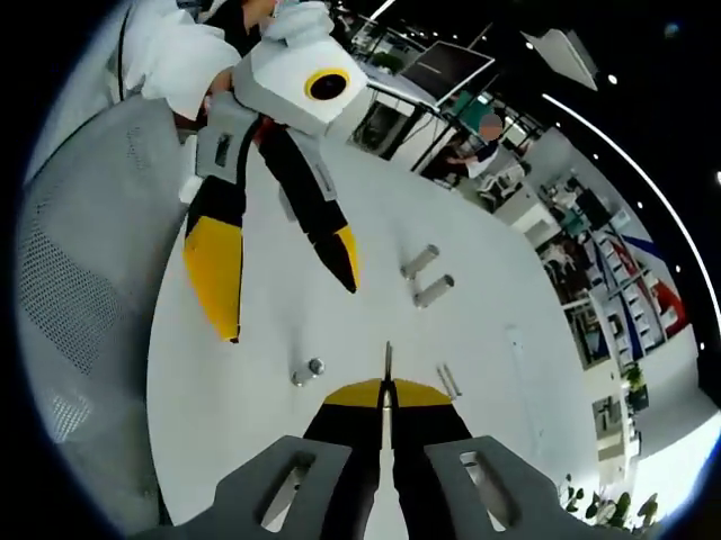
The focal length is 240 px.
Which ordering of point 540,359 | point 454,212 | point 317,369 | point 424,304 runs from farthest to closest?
point 454,212 > point 540,359 > point 424,304 > point 317,369

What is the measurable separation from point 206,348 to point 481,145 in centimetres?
233.5

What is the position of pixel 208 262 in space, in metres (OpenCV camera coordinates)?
(-0.061, -0.005, 0.073)

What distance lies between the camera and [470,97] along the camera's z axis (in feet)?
4.253

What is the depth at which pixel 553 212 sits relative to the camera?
9.852ft

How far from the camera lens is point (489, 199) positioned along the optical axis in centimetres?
301.0

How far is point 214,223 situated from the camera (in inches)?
3.10

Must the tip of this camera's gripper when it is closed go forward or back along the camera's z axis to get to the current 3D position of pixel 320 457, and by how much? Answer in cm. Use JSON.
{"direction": "back", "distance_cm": 7.7}

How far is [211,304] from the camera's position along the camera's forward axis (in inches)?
2.84

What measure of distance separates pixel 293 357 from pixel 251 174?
0.280 m

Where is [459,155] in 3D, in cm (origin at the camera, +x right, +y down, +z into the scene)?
(78.1, -111.0, 192.1)

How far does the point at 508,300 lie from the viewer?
50.3 cm

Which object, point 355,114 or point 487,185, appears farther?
point 487,185

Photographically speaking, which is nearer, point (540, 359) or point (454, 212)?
point (540, 359)

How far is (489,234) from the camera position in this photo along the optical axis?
657 mm

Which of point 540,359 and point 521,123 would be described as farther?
point 521,123

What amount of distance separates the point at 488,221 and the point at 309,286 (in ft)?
2.210

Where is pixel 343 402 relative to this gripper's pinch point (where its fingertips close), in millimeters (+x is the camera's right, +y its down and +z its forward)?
(-17, -11, -40)

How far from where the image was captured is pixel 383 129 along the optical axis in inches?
85.25

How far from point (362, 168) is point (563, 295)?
13.223 feet

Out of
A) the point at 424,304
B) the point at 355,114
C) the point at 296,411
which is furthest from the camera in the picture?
the point at 355,114

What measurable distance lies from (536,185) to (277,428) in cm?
547.1

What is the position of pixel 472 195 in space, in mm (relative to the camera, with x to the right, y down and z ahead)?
(1245, -1023, 2747)

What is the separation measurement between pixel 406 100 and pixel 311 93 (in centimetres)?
56.0

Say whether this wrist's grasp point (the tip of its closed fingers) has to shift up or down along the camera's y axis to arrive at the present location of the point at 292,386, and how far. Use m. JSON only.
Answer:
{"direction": "down", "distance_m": 0.043}

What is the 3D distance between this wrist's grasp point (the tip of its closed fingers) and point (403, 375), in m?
0.155

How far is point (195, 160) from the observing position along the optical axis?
0.073 meters
